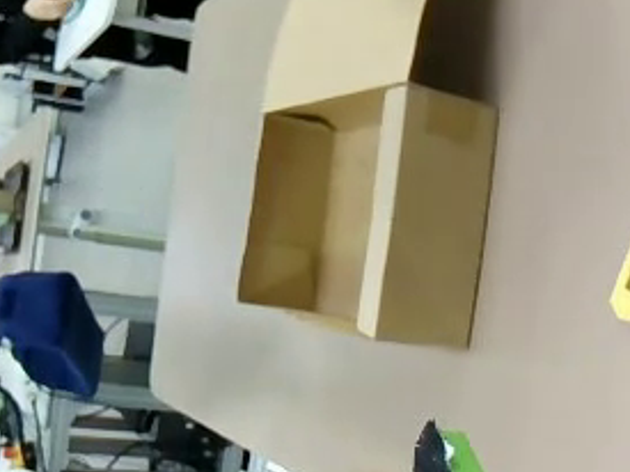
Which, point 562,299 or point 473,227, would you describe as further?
point 473,227

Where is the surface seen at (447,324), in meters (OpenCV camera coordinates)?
(0.099, 0.065, 0.613)

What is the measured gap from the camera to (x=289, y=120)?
80.8 cm

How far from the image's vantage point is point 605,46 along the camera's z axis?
53.1 cm

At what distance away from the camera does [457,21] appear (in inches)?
26.76

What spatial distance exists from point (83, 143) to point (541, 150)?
16.861 feet

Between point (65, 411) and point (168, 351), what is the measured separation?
4.117 feet

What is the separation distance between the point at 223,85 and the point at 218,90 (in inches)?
0.46

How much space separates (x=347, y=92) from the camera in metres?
0.651

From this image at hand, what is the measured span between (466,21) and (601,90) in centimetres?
17.0

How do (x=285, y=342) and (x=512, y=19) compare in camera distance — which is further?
(x=285, y=342)

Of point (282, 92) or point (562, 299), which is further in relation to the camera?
point (282, 92)

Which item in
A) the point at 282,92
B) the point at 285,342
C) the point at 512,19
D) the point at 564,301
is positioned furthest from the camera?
the point at 285,342

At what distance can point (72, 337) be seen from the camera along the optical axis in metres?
0.814

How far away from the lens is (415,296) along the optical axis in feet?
1.956

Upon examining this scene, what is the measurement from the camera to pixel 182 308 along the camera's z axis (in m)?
1.159

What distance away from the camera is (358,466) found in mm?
731

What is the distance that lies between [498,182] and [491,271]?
0.066 m

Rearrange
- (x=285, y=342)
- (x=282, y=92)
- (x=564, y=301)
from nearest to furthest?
(x=564, y=301) < (x=282, y=92) < (x=285, y=342)

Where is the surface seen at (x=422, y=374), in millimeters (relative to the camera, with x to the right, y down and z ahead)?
(89, 111, 670)

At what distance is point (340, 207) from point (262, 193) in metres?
0.078

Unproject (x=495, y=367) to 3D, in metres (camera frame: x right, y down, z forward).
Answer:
(0.133, 0.095, 0.597)

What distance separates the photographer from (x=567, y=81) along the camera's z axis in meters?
0.563
